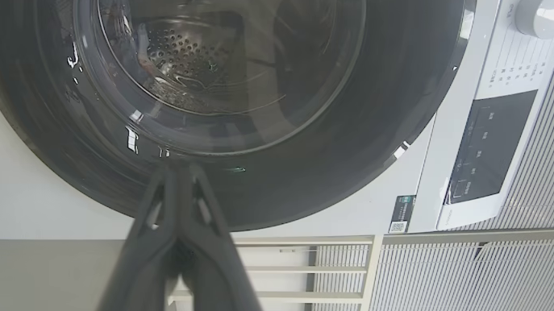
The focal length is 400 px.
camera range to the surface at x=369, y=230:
0.572 meters
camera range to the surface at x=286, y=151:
0.460 meters
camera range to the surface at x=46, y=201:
0.482 meters
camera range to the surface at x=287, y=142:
0.458 meters
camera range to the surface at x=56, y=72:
0.358 meters
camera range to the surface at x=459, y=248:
0.879 meters
